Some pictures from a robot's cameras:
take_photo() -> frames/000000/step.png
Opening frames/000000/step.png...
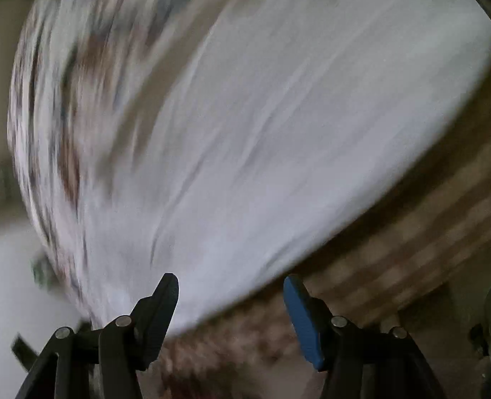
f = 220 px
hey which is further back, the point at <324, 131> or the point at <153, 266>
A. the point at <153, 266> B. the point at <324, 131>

A.

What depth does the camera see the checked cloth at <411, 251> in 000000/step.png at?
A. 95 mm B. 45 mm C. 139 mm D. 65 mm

A.

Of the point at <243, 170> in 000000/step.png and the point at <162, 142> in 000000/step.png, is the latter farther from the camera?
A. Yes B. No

A.

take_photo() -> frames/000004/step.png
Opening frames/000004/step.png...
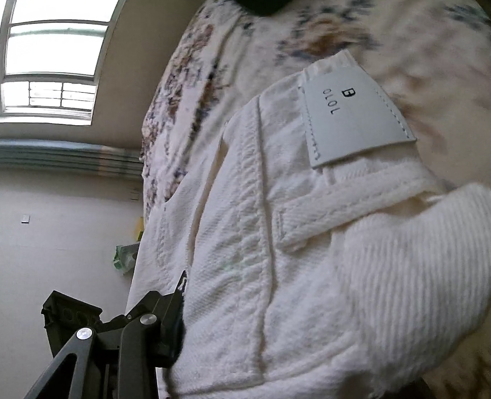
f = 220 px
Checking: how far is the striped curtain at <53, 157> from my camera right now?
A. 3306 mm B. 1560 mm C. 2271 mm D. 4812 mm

B.

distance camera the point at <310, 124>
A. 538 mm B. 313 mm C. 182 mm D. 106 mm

D.

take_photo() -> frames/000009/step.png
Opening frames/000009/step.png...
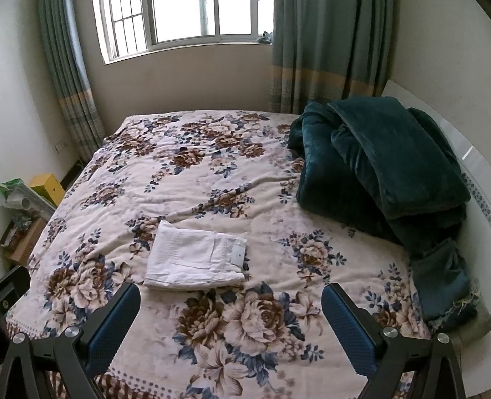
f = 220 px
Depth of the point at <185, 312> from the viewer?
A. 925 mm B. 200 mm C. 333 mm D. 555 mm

D.

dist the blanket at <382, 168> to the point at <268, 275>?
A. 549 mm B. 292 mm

A.

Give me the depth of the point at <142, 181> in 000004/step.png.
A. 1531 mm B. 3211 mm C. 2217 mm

C.

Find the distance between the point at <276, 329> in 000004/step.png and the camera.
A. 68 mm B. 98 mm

A.

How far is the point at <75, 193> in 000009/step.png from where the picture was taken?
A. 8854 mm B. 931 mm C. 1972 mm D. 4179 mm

B.

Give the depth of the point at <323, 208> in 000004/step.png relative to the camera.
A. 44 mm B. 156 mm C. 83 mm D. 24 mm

C.

